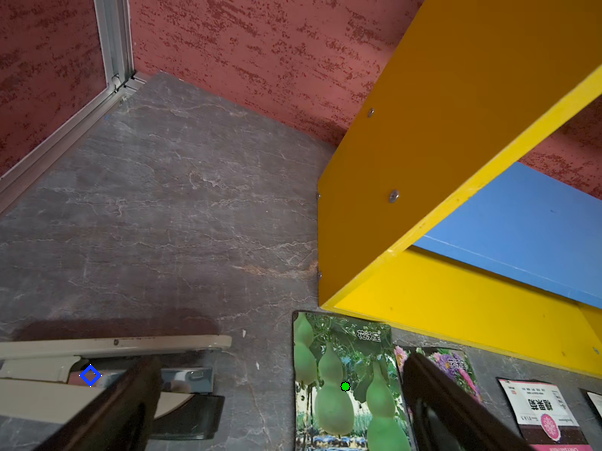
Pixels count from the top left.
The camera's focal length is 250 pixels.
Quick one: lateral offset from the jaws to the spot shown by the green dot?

Right by 6.1 centimetres.

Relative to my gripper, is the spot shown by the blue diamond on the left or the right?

Left.

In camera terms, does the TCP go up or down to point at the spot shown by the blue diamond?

Down.

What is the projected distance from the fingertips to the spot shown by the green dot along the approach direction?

8.8 centimetres.

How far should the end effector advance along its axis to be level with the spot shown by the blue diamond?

4.6 centimetres.

